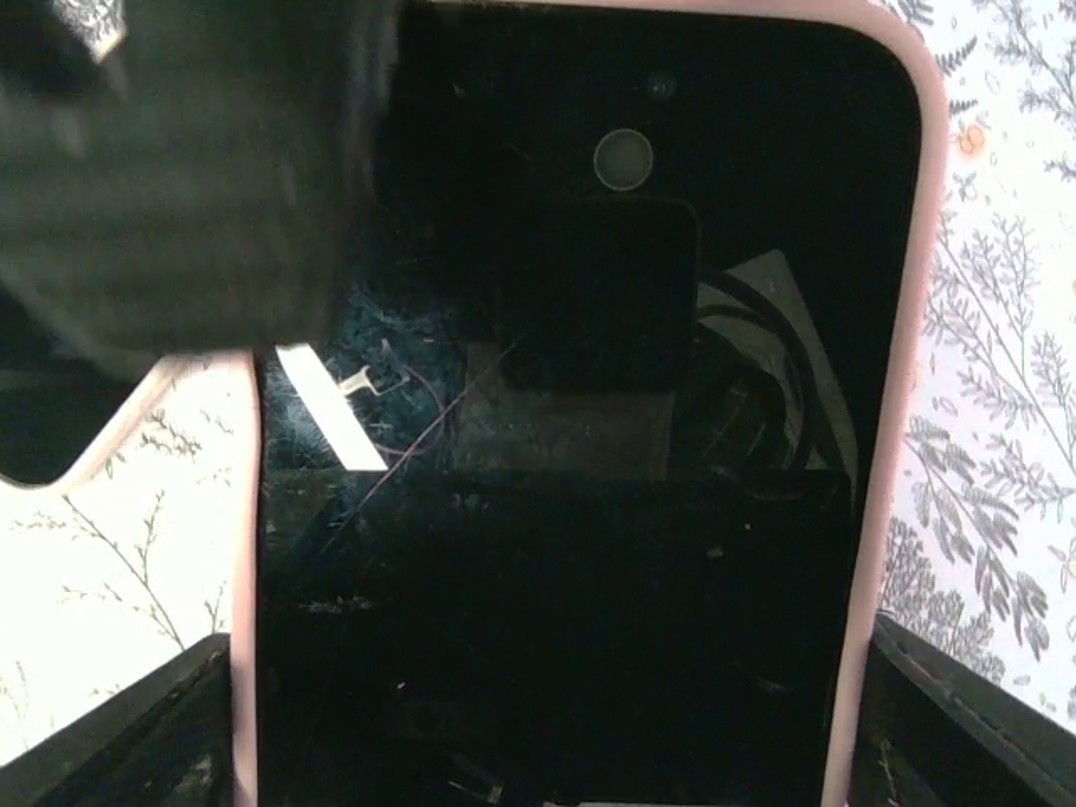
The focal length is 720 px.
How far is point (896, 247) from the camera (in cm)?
7.8
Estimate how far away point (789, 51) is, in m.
0.075
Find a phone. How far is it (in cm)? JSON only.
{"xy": [553, 626], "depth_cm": 8.4}
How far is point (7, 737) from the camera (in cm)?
20.1
